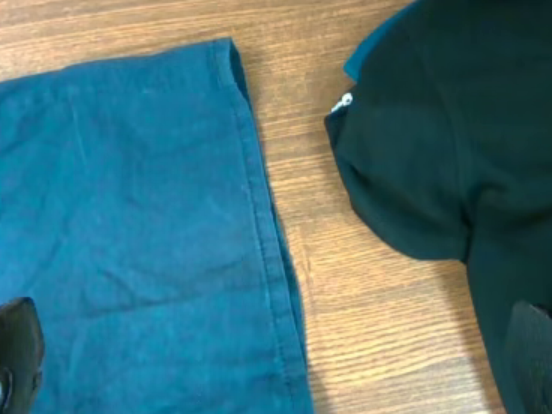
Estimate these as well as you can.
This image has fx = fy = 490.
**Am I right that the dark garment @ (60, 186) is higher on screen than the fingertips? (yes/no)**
Yes

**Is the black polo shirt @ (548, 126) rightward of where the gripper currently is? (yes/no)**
Yes

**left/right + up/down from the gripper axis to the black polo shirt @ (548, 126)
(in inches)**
right: 6.5; down: 1.8

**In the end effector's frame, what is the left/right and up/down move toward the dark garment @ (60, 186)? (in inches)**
left: 5.8; down: 3.3

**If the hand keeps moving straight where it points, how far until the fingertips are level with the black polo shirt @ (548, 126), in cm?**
21.1

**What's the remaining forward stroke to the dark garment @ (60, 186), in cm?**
20.2

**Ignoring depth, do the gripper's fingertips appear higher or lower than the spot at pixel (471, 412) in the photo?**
Higher

